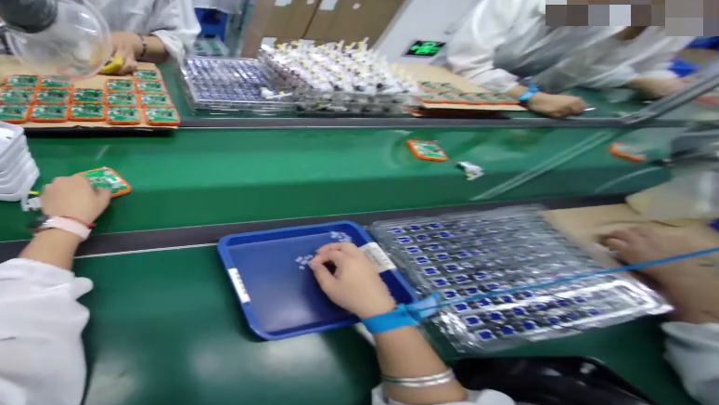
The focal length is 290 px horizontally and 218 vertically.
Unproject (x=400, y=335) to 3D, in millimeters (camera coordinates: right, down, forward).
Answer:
(40, 169, 323)

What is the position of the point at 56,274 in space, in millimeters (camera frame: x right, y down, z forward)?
(-257, 84, 173)

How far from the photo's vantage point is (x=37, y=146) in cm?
45.3

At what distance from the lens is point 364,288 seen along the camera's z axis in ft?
1.145

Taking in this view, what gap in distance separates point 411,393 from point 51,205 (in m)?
0.449

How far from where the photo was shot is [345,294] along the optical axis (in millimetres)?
345

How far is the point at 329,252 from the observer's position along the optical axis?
15.82 inches

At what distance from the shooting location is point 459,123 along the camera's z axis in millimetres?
1099

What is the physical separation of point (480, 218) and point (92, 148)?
812mm

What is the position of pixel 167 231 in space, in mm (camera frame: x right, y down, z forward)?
(-229, 46, 325)

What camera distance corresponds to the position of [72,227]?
209 millimetres

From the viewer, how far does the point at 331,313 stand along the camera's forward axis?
360 millimetres

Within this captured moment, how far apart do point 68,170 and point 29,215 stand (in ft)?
1.347

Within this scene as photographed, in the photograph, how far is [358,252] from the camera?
39.2 centimetres

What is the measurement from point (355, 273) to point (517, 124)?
3.404 feet

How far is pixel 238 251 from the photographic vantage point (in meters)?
0.344
